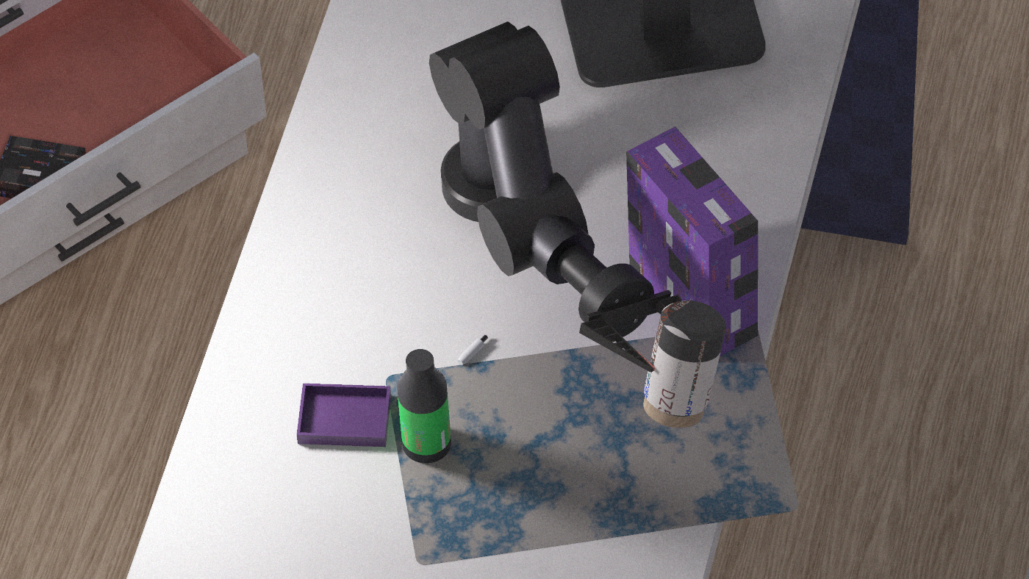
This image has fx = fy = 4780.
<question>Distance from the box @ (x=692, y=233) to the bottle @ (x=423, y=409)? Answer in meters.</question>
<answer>~0.34 metres</answer>
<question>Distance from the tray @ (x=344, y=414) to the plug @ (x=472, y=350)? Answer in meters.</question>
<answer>~0.16 metres</answer>
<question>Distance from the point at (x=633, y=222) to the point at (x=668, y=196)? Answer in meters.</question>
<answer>~0.13 metres</answer>
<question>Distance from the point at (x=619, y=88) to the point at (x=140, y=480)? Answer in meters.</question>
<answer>~1.15 metres</answer>
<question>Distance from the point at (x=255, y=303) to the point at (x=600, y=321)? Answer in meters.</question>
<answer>~0.46 metres</answer>
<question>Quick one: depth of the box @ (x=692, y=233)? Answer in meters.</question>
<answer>The box @ (x=692, y=233) sits about 5.12 metres away.</answer>
